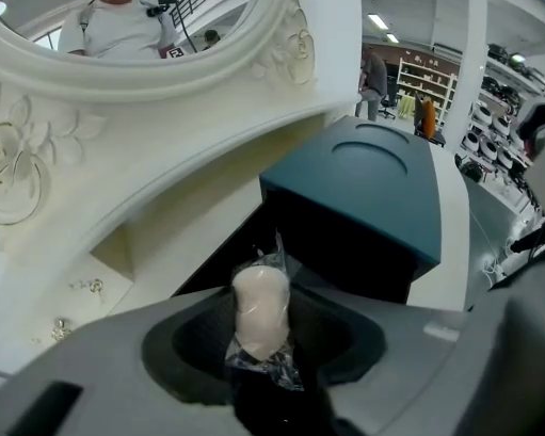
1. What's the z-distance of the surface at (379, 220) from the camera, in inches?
4.1 inches.
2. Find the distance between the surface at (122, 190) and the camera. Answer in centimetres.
10.9 centimetres.
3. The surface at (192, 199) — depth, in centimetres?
22.1 centimetres.
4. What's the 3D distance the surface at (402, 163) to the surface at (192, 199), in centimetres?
27.8 centimetres.
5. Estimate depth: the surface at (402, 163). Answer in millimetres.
154 millimetres.
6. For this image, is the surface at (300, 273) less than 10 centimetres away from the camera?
No.
